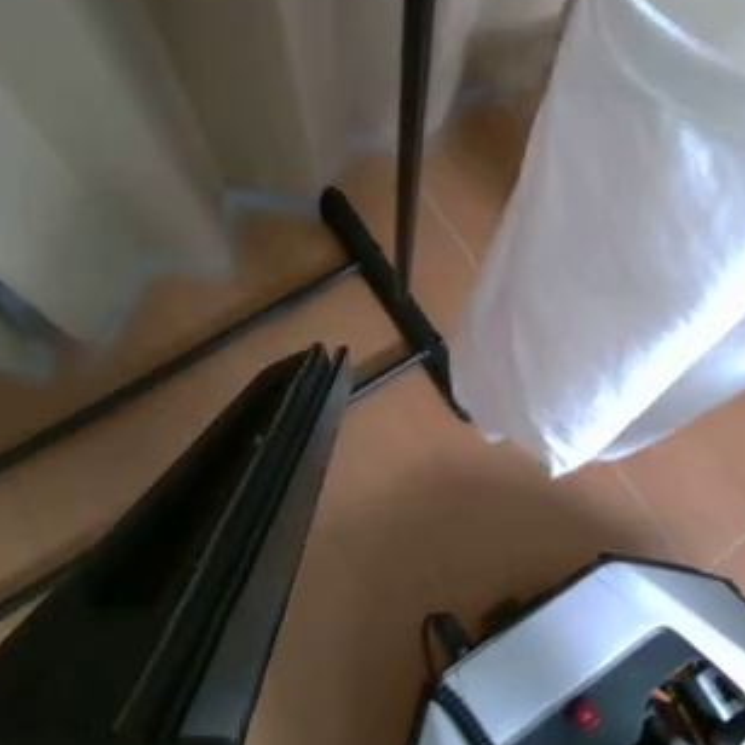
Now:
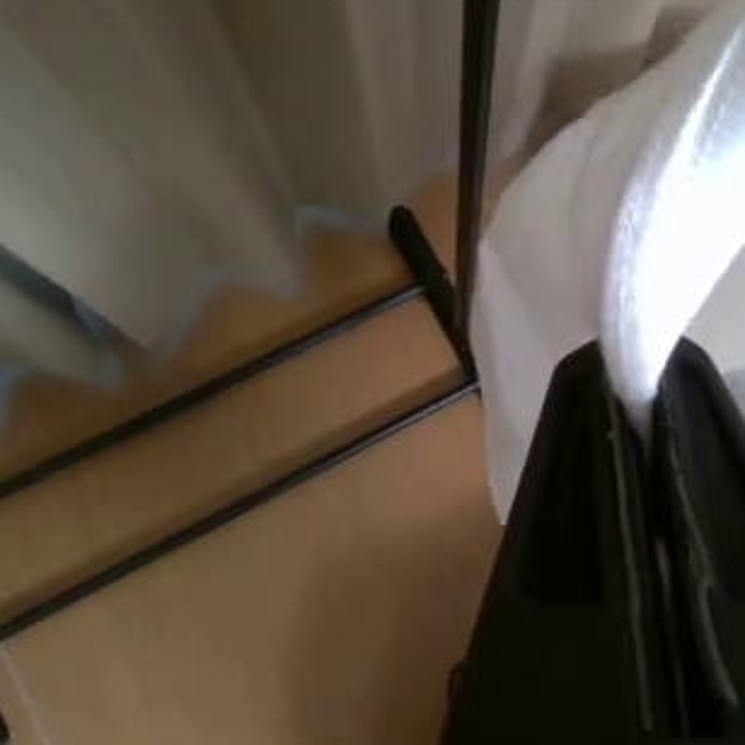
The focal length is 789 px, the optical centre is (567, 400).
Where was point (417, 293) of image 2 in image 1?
[353, 271]
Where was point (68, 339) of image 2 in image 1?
[2, 336]
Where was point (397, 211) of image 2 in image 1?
[328, 192]
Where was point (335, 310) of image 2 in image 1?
[272, 294]
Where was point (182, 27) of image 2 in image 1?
[117, 7]
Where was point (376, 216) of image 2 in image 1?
[307, 197]
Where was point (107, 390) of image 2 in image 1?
[43, 387]
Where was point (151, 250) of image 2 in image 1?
[84, 239]
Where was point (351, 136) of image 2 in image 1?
[283, 116]
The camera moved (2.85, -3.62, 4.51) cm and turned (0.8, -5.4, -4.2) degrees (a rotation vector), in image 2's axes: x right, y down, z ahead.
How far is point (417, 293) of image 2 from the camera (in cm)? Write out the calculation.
Same point in image 1: (353, 271)
Lens distortion: small
Without the rotation = (353, 271) rotated by (-0.8, 5.4, 4.2) degrees = (441, 272)
Parallax in x = 441 - 417 = 24 px
Pixels from centre = 441 - 567 = -126 px
Depth = (focal length · move right - pixels from centre · move ahead) / parallax = (789 · 2.85 - (-126) · 4.51) / 24 = (2248.65 - (-568.26)) / 24 = 2816.91 / 24 = 117.4 cm
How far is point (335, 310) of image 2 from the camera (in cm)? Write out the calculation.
Same point in image 1: (272, 294)
Lens distortion: small
Without the rotation = (272, 294) rotated by (-0.8, 5.4, 4.2) degrees = (362, 290)
Parallax in x = 362 - 335 = 27 px
Pixels from centre = 362 - 567 = -205 px
Depth = (focal length · move right - pixels from centre · move ahead) / parallax = (789 · 2.85 - (-205) · 4.51) / 27 = (2248.65 - (-924.55)) / 27 = 3173.2 / 27 = 117.5 cm
